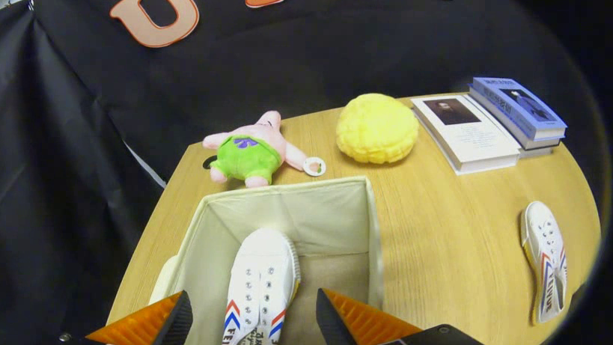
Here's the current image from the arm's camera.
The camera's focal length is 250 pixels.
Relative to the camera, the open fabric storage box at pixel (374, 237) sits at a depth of nineteen centimetres.
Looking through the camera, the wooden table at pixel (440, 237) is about thirty-two centimetres away.
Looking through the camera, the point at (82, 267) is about fifty centimetres away.
